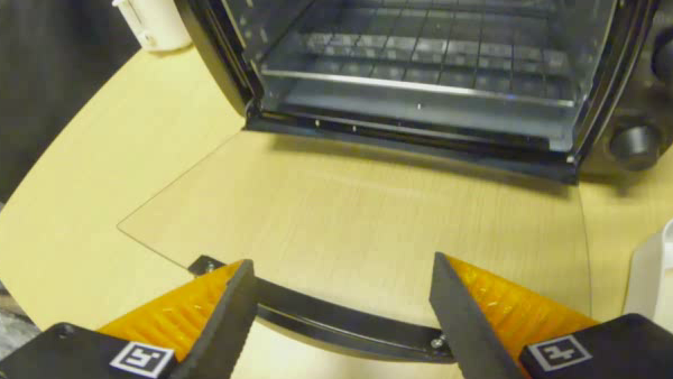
table (x, y): column 95, row 175
door handle in frame: yes
